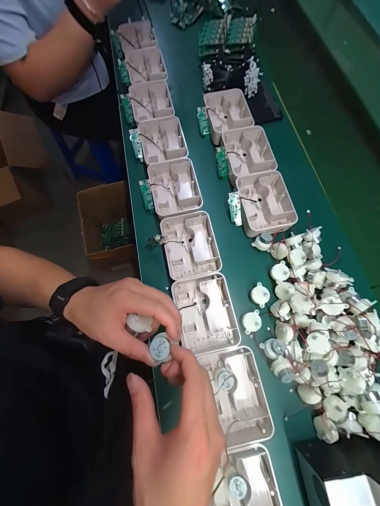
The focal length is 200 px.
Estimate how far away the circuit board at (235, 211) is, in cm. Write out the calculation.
Endpoints: (232, 192), (237, 226)
Real size ≈ 7.3 cm
Apparent size = √((237 − 232)² + (226 − 192)²) = 34 px
Distance from the camera = focal length × real size ÷ apparent size = 200 × 7.3 ÷ 34 = 42.9 cm
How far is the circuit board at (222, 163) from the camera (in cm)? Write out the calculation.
Endpoints: (220, 146), (223, 179)
Real size ≈ 7.4 cm
Apparent size = √((223 − 220)² + (179 − 146)²) = 33 px
Distance from the camera = focal length × real size ÷ apparent size = 200 × 7.4 ÷ 33 = 44.8 cm
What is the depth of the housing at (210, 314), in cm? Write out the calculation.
Endpoints: (197, 277), (214, 350)
Real size ≈ 13.8 cm
Apparent size = √((214 − 197)² + (350 − 277)²) = 75 px
Distance from the camera = focal length × real size ÷ apparent size = 200 × 13.8 ÷ 75 = 36.8 cm
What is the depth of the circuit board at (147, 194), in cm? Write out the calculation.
Endpoints: (144, 179), (152, 213)
Real size ≈ 7.5 cm
Apparent size = √((152 − 144)² + (213 − 179)²) = 35 px
Distance from the camera = focal length × real size ÷ apparent size = 200 × 7.5 ÷ 35 = 42.9 cm
